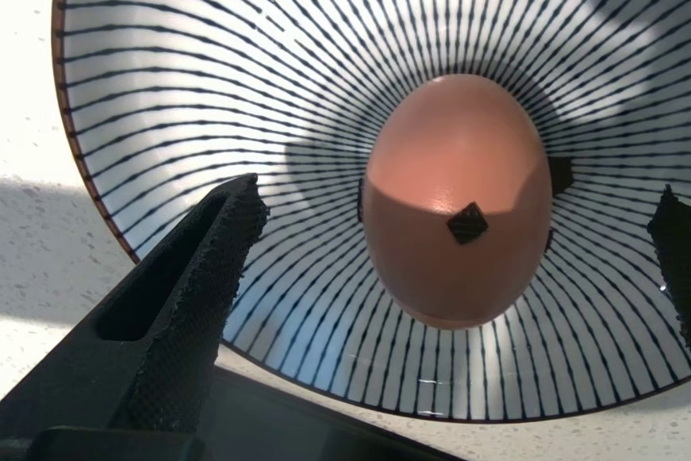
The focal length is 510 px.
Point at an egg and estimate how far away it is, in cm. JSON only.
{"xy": [456, 201], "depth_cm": 10.3}
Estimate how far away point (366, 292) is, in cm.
17.3
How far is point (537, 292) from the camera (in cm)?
16.1
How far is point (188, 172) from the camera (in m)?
0.143
